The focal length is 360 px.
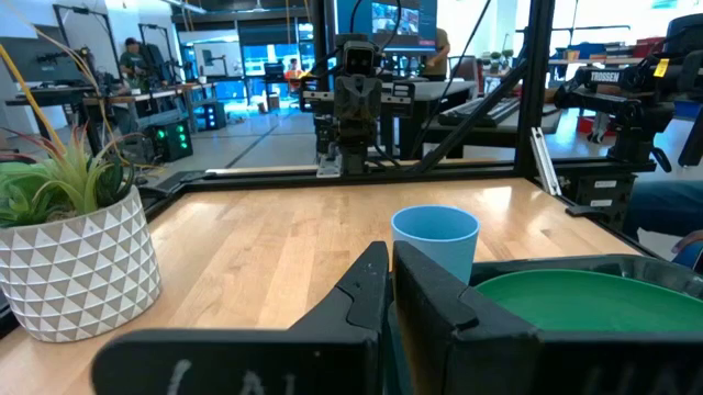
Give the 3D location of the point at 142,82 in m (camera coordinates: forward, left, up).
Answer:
(4.623, 2.780, 1.547)

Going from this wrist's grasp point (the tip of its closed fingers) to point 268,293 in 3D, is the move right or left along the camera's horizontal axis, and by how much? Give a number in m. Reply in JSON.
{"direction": "left", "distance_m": 0.108}

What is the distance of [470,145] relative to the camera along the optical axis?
1010 mm

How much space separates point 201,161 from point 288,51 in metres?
2.304

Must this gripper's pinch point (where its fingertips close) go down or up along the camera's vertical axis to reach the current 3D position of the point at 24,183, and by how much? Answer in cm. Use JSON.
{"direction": "up", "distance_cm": 3.4}

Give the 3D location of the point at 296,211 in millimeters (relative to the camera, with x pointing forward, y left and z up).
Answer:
(632, 103, -19)

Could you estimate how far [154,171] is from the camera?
3931 mm

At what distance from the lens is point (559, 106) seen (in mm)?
939

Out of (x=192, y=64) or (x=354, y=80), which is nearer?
(x=354, y=80)

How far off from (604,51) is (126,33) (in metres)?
6.252

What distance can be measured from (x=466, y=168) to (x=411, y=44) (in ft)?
2.819

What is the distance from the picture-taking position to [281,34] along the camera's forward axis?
17.303ft

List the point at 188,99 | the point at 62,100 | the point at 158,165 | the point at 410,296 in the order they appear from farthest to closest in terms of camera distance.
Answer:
the point at 188,99 > the point at 158,165 > the point at 62,100 > the point at 410,296

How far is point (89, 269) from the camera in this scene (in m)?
0.324

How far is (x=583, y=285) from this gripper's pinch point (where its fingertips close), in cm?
32.2

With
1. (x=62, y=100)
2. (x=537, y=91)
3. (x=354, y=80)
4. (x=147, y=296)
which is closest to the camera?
(x=147, y=296)

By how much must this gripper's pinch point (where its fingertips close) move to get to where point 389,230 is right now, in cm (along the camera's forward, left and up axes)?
(43.4, -4.3, -2.7)

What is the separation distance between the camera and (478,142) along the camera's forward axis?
3.234 feet

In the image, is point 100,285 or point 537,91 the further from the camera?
point 537,91

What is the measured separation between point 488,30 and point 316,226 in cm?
499.9

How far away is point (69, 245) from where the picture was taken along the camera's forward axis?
31.0cm

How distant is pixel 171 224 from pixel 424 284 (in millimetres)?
617

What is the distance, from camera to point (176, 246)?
521 mm

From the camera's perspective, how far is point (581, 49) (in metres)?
4.650

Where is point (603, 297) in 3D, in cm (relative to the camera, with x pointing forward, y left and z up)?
(33.3, -23.6, -9.2)

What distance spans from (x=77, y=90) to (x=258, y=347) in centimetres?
467.1
